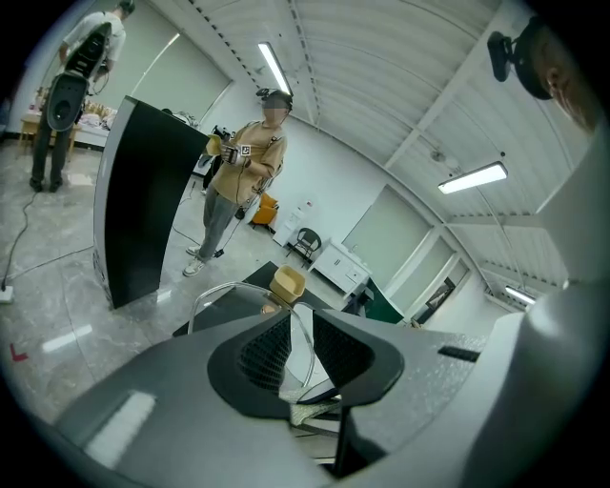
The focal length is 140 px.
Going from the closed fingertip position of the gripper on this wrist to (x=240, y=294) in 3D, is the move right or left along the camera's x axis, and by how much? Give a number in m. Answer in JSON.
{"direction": "left", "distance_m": 0.180}

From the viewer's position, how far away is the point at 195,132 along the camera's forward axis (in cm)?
43.4

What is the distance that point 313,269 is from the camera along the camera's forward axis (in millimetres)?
3147

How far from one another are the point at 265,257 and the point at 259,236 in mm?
696

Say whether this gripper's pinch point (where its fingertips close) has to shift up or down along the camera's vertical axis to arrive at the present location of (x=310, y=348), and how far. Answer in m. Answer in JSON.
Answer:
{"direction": "down", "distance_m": 0.255}

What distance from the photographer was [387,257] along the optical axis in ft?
10.477

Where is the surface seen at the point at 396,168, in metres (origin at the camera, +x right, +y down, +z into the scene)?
(2.091, -1.635, 2.702)

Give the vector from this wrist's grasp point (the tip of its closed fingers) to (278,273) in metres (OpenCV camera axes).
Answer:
(-0.102, 0.072, 0.433)

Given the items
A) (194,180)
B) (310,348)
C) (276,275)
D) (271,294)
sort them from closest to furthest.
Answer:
(310,348) → (271,294) → (276,275) → (194,180)

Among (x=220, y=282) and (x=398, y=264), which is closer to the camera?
(x=220, y=282)

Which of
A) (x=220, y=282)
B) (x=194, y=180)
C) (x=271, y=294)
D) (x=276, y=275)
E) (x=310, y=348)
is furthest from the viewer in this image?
(x=194, y=180)

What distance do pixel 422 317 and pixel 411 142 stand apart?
13.760ft

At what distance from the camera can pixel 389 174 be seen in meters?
2.920

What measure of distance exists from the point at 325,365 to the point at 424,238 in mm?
4188

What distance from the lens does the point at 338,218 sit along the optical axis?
10.683 feet

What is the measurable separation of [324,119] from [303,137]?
68.6 centimetres

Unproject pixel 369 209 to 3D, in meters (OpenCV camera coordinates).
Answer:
(1.545, -0.737, 3.135)

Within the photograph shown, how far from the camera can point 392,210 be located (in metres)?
3.051

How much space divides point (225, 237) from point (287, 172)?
222.9 cm

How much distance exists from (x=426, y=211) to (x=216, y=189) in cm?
413.5

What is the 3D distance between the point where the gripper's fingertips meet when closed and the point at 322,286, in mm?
2828

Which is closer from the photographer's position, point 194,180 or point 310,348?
point 310,348

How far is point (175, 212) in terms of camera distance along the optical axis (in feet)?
1.962

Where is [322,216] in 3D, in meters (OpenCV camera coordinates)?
(0.458, -0.561, 3.311)

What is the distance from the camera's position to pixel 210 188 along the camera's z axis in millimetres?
1058

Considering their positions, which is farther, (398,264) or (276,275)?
(398,264)

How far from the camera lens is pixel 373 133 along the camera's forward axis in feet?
7.418
